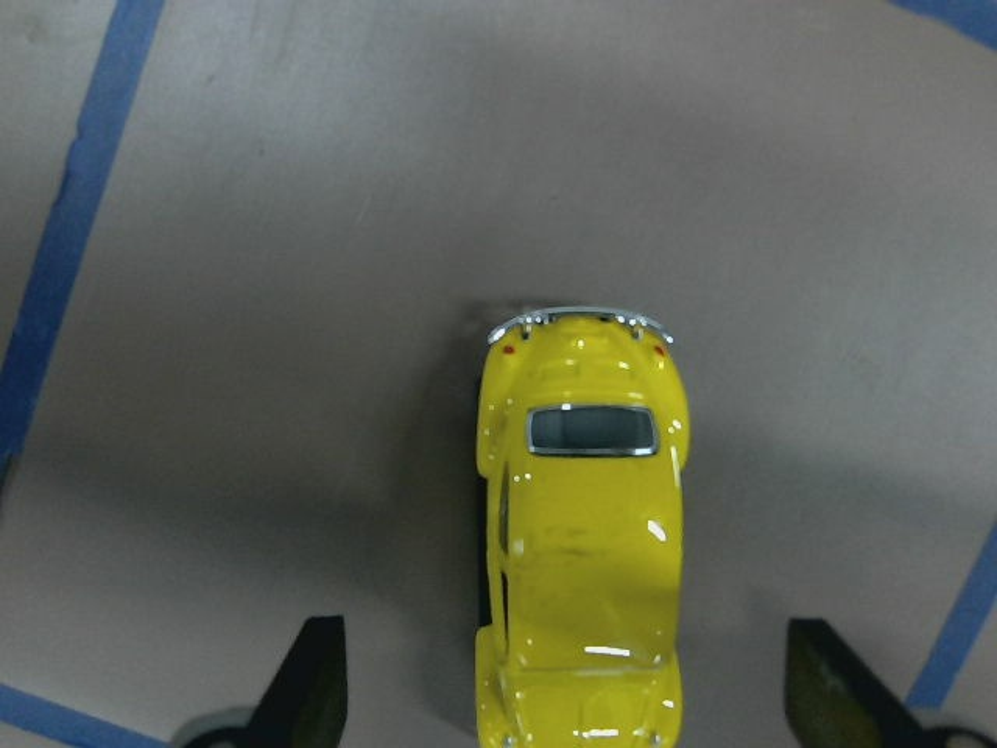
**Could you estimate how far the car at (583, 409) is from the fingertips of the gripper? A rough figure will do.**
5 centimetres

